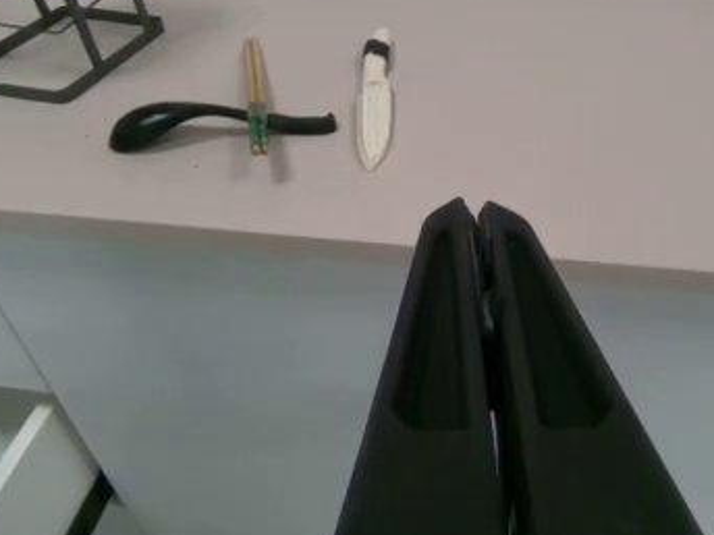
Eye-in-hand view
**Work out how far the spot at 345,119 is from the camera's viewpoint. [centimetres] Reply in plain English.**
From the viewpoint of this photo, the spot at 345,119 is 53.1 cm away.

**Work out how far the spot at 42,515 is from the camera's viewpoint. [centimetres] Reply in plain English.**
From the viewpoint of this photo, the spot at 42,515 is 70.0 cm away.

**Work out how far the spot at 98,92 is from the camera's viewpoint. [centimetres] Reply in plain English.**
From the viewpoint of this photo, the spot at 98,92 is 58.3 cm away.

